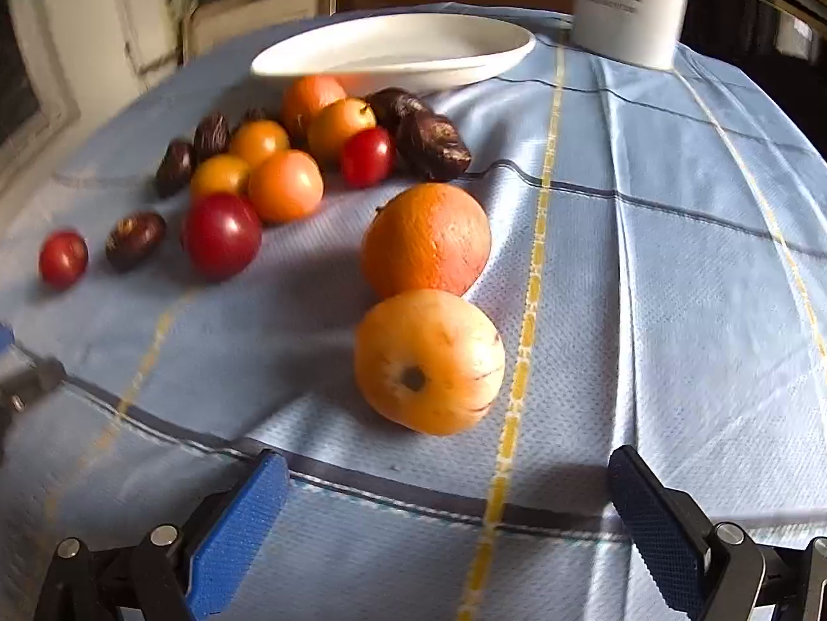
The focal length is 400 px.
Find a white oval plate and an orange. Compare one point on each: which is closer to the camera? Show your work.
White oval plate: pixel (420, 53), depth ≈ 31.3 cm
Orange: pixel (431, 236), depth ≈ 11.2 cm
Comparison: 11.2 < 31.3
Closer: orange
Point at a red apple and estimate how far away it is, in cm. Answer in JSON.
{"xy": [220, 227], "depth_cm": 13.4}
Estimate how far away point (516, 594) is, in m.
0.089
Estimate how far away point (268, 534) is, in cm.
9.7
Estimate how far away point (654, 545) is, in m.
0.076
